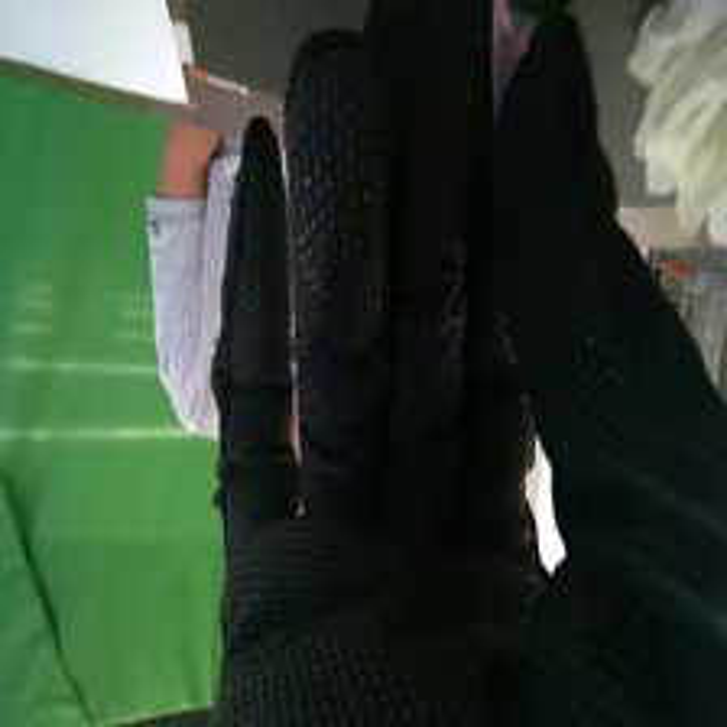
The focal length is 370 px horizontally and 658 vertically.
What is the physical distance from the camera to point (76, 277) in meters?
0.86

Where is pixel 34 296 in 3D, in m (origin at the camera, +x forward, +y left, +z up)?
(0.829, 0.759, 0.082)

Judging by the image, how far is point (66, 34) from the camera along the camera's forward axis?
19.5 centimetres

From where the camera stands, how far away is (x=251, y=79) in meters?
0.21

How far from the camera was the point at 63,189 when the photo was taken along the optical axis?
821 mm

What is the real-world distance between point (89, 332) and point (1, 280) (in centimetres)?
16.3

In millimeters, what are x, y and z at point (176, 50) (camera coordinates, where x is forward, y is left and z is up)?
(195, 102, 94)

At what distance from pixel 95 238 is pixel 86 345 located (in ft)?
0.49

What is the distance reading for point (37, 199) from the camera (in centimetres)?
80.5

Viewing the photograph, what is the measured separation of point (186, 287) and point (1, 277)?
1.675 ft

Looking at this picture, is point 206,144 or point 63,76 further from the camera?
point 206,144

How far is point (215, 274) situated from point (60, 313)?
506mm

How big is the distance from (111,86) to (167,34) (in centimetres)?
8.9

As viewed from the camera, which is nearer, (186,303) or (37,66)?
(37,66)

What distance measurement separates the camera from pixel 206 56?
0.649 feet

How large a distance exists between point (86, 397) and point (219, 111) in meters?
0.89

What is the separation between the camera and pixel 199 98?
24.6 centimetres

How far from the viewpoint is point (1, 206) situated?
2.572ft

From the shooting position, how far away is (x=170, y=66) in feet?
0.69

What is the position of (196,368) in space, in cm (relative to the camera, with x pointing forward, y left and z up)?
(68.4, 31.9, -0.8)
